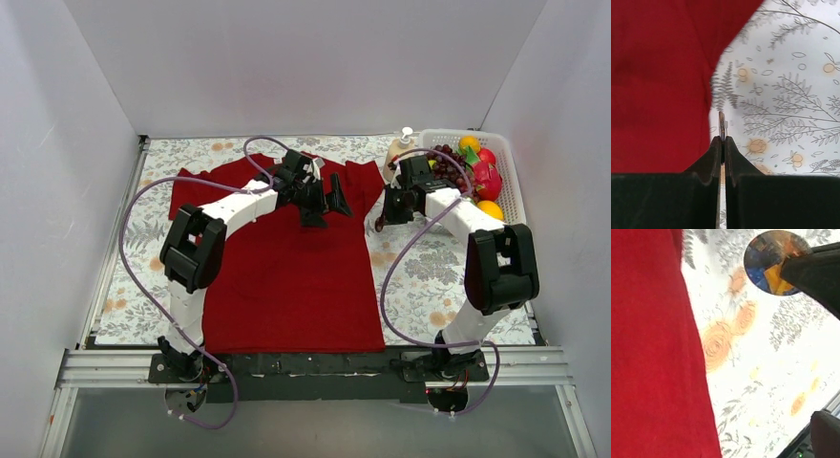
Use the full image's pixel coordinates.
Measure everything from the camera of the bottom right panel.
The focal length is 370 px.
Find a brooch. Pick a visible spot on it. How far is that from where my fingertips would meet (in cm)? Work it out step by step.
Where the fingertips would meet: pixel (701, 417), depth ≈ 14.9 cm
Brooch: pixel (772, 261), depth ≈ 21.5 cm
Ahead = object depth - fingertip depth = 21.5 - 14.9 = 6.6 cm
Right of the fingertips ≈ 4.1 cm
Down from the fingertips ≈ -8.3 cm
Total distance = √(ahead² + right² + down²) = √(6.6² + 4.1² + (-8.3)²) = 11.4 cm
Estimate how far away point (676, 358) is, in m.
0.26
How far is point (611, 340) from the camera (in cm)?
21.4
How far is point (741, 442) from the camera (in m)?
0.40
